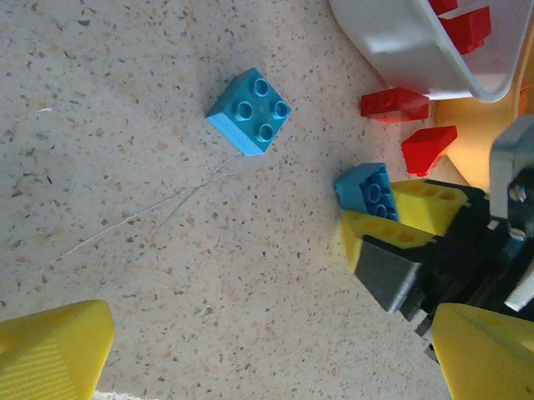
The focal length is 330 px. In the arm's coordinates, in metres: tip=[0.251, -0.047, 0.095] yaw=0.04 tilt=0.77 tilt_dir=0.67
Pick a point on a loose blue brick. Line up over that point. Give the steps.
Loose blue brick: at (251, 110)
Spot straight below the gripper: (166, 261)
Error right in the image ≈ 0.035 m
Error up in the image ≈ 0.074 m
Image right, in the arm's axes = (cos(yaw), sin(yaw)) = (cos(0.04), sin(0.04)) = (0.999, 0.040)
Image up, in the arm's axes = (-sin(yaw), cos(yaw)) = (-0.040, 0.999)
Move = error right * image right + error up * image up = 0.035 * (0.999, 0.040) + 0.074 * (-0.040, 0.999) = (0.032, 0.075) m
New position = tip + move = (0.251, -0.047) + (0.032, 0.075) = (0.283, 0.028) m
Distance to move = sqrt(0.032^2 + 0.075^2) = 0.082 m
Lined up already (within 0.02 m)? 0.082 >= 0.02, so no
